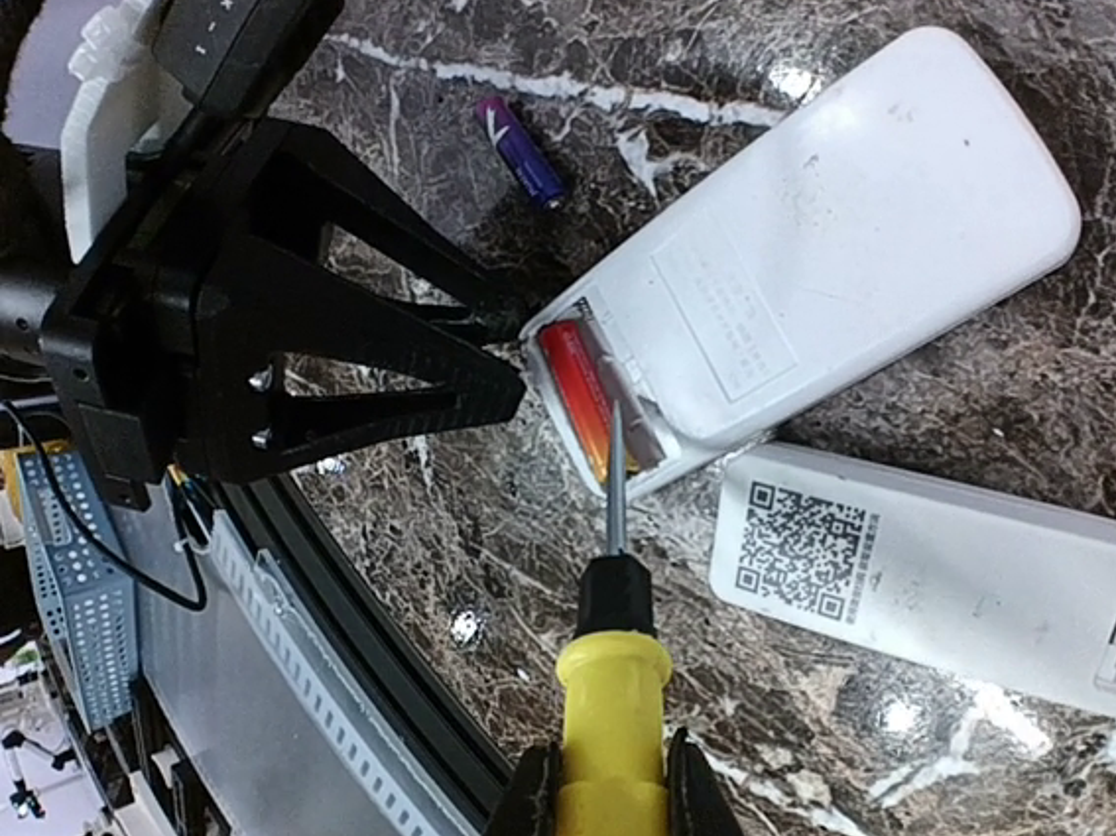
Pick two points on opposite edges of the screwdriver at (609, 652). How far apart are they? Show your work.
Real size: about 1.7 cm
Opposite edges: (561, 652), (666, 652)
Apparent size = 666 - 561 = 105 px
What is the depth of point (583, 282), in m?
0.158
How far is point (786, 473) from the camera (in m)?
0.135
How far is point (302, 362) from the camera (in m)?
0.272
